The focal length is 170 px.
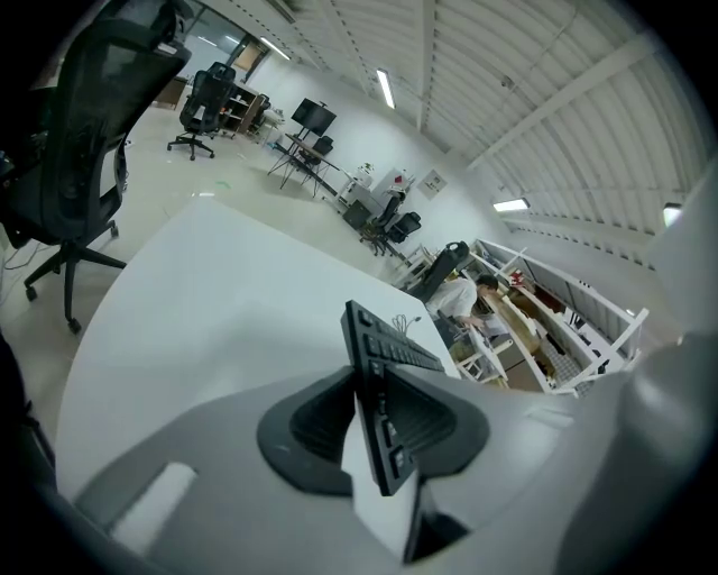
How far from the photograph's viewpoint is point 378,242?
11.580ft

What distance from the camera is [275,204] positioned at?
188.4cm

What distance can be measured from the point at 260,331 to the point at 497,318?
6.735 feet

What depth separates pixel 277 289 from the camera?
256 millimetres

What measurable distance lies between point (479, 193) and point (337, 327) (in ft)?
15.05

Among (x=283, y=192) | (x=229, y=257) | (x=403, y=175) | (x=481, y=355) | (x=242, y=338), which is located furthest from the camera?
(x=403, y=175)

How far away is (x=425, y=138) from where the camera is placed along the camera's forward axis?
3106mm

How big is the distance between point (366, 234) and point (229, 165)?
8.462ft

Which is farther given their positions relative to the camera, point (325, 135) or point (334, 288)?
point (325, 135)

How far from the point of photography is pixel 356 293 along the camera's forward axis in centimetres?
40.0

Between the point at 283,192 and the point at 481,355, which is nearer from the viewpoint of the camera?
the point at 481,355

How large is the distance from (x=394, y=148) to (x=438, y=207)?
1747mm

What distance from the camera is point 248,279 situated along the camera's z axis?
227 millimetres

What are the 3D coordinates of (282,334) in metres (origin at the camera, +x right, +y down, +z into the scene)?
(-0.108, 0.067, 0.214)

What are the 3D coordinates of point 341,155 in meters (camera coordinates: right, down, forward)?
(-0.505, -3.256, 3.661)

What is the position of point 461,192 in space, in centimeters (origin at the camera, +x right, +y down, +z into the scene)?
(229.3, -212.1, 329.8)

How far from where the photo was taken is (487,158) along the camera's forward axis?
7.510ft

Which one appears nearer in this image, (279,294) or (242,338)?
(242,338)

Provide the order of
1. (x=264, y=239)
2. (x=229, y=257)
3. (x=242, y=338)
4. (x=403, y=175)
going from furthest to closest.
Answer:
(x=403, y=175) > (x=264, y=239) > (x=229, y=257) > (x=242, y=338)

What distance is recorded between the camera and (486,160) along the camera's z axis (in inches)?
91.37

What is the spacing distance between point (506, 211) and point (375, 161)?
3.37 m

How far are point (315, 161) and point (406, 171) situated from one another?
7.414 ft

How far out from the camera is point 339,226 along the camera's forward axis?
2.87 meters
